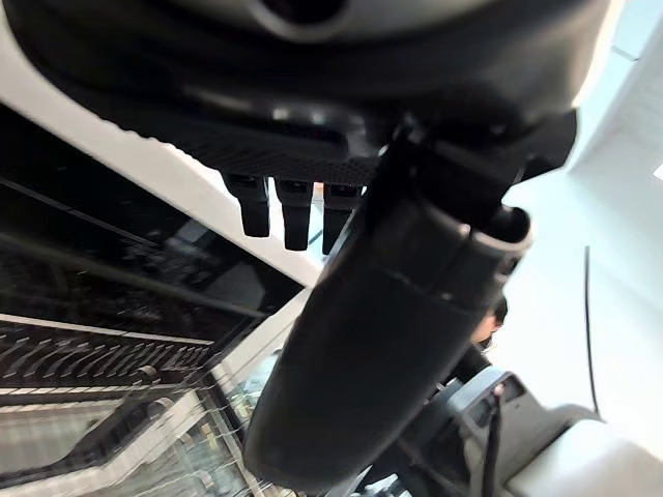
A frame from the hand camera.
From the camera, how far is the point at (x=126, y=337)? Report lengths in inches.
17.1 in
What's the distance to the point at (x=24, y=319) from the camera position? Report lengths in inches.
12.5 in
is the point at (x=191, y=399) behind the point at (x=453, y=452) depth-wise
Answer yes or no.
yes
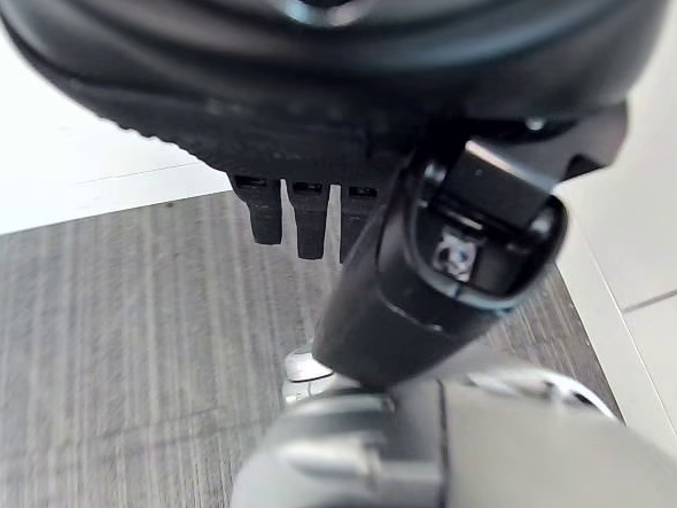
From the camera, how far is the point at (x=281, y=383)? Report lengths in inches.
24.4 in
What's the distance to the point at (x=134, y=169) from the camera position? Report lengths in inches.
26.6 in
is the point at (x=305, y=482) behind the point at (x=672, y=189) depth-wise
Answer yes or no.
no
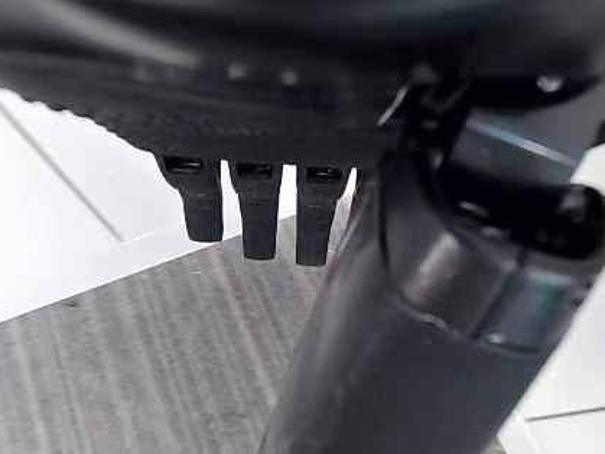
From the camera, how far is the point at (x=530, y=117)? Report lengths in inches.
1.8 in
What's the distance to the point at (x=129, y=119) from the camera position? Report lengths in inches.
2.5 in
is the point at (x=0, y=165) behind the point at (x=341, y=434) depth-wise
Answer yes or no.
yes
